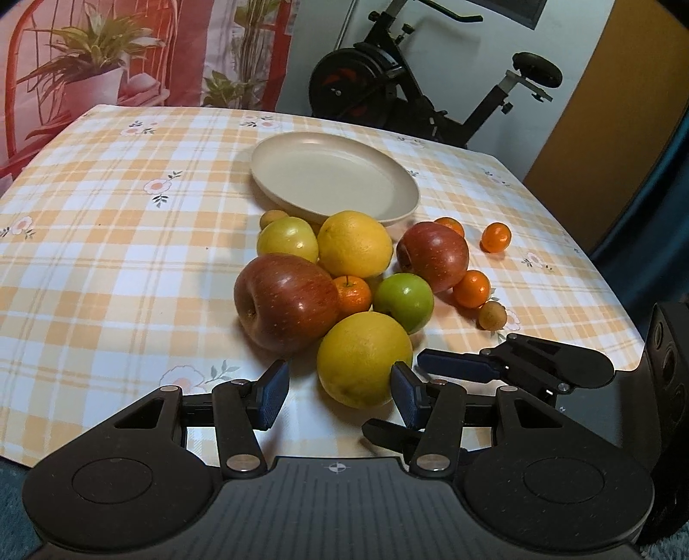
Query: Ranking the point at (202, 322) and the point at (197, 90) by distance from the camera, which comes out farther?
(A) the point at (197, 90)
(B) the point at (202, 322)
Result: (A)
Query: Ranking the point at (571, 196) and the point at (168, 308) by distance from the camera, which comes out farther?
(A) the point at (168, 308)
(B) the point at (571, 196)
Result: (B)
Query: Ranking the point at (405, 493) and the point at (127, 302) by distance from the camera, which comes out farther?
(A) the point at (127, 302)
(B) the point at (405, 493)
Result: (A)
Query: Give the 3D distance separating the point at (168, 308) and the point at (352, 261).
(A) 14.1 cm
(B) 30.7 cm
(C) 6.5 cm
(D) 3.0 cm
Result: (A)
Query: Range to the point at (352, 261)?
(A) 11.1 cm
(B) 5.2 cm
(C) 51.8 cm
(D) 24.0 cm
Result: (D)
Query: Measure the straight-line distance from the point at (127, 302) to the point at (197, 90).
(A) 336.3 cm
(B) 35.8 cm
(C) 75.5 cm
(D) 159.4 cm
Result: (C)
